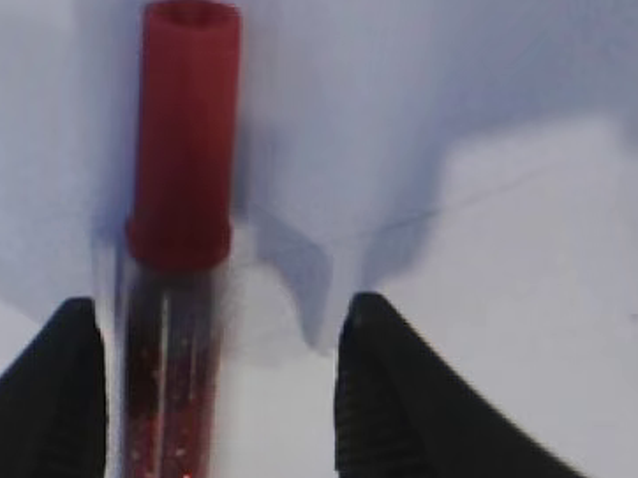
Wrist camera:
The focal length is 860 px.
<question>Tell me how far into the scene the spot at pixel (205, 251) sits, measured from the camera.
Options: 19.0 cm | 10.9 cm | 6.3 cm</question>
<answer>10.9 cm</answer>
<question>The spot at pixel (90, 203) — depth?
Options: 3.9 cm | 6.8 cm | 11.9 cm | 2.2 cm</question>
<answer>11.9 cm</answer>
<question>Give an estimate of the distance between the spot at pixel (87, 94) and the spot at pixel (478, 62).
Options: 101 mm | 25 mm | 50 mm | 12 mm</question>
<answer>50 mm</answer>
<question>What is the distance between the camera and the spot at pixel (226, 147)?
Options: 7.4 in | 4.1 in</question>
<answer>4.1 in</answer>
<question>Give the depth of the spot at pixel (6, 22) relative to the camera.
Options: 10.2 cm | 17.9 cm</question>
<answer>10.2 cm</answer>
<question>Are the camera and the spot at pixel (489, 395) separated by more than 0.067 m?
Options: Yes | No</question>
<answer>Yes</answer>
